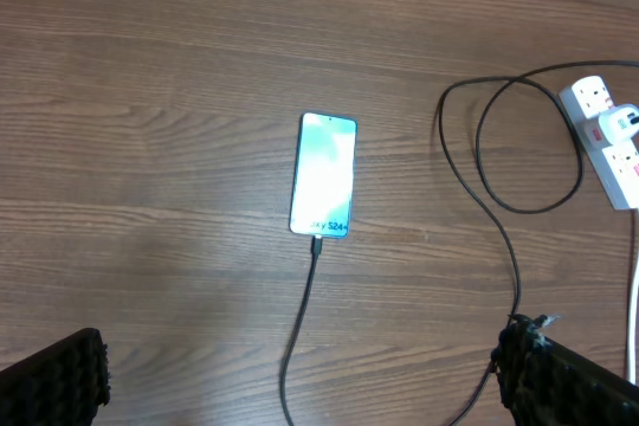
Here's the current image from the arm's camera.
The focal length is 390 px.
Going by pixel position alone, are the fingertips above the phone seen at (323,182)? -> No.
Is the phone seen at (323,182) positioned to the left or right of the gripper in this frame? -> Right.
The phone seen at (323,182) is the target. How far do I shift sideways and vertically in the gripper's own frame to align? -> 4.0 centimeters right, 10.8 centimeters down.
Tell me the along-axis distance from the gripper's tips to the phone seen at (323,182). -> 38.8 centimeters.
